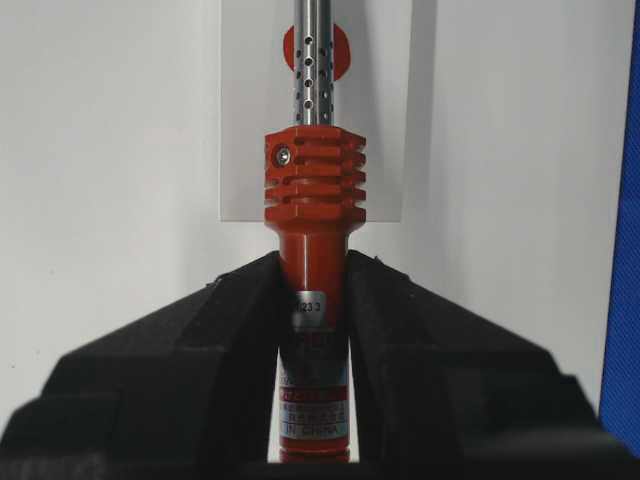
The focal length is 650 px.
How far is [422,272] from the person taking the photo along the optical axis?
0.219 m

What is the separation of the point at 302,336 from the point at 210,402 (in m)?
0.076

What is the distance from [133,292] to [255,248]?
0.133 ft

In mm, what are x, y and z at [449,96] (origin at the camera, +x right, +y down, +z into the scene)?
(43, -49, 210)

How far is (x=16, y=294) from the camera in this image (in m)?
0.198

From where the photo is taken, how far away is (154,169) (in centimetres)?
19.8

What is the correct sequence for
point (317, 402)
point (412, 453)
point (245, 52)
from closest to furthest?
1. point (412, 453)
2. point (317, 402)
3. point (245, 52)

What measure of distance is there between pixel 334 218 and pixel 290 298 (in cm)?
2.1

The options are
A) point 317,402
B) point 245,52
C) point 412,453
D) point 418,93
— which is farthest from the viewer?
point 418,93

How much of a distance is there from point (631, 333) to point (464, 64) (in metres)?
0.121

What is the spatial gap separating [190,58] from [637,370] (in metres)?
0.198

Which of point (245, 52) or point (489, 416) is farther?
point (245, 52)

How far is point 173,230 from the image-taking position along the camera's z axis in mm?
202

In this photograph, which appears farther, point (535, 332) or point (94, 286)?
point (535, 332)

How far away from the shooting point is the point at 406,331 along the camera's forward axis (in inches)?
3.67

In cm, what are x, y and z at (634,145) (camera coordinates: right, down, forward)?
(11.3, -3.7, 23.1)

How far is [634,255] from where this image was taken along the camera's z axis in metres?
0.239

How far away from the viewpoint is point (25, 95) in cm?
18.9

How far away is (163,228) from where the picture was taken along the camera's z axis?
0.202 m

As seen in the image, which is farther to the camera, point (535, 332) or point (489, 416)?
point (535, 332)

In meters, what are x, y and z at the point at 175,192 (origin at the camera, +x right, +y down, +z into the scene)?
(-0.043, -0.018, 0.201)

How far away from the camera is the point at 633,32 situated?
22.1 cm
